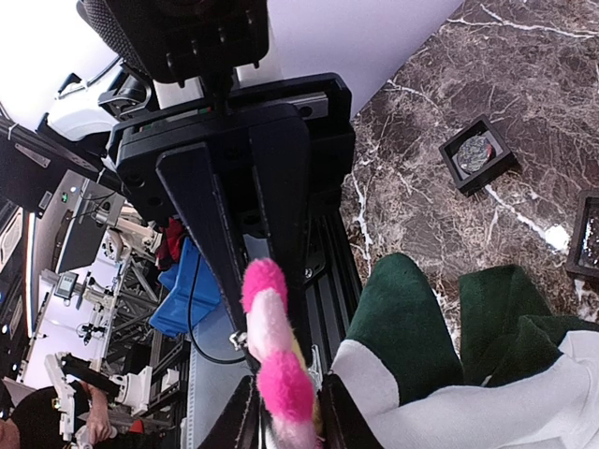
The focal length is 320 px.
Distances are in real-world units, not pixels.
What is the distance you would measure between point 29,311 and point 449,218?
551.2 cm

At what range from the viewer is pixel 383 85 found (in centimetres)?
52.3

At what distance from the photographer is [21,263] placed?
3.640 m

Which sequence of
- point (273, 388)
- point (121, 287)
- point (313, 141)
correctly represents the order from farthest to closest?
point (121, 287) > point (313, 141) > point (273, 388)

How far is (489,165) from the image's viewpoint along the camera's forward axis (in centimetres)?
27.0

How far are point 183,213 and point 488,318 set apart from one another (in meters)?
0.252

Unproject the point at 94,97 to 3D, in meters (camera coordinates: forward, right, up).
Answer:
(0.238, -0.179, 0.116)

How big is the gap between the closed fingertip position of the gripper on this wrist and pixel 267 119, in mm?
88

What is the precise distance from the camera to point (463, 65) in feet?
1.204

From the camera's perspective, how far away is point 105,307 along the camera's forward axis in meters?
2.854

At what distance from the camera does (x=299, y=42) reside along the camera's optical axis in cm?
47.9

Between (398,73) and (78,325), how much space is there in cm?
375.7

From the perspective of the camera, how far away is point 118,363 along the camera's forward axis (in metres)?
2.974

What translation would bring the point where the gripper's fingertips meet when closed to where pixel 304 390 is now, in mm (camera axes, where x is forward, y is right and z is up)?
(-31, 3, 16)

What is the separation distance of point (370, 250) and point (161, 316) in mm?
565

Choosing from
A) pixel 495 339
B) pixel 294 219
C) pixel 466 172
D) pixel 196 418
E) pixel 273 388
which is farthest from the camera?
pixel 196 418

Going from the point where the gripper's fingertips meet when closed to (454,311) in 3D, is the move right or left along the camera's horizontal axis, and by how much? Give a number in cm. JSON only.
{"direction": "right", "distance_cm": 15.2}

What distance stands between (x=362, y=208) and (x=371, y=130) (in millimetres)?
148

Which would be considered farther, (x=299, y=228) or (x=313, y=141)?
(x=313, y=141)

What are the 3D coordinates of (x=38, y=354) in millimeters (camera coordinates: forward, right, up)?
(2283, -2466, -1262)

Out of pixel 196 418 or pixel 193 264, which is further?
pixel 193 264

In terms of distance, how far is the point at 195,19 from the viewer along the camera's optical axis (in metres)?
0.062

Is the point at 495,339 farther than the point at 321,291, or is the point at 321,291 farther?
the point at 321,291

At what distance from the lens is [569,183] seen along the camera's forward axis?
207 mm

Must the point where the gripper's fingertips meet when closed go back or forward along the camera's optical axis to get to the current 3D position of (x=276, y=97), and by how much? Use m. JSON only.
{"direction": "forward", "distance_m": 0.024}

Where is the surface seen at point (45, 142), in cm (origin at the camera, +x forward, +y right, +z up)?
(55.2, -54.6, 18.3)

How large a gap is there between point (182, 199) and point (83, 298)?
353.5cm
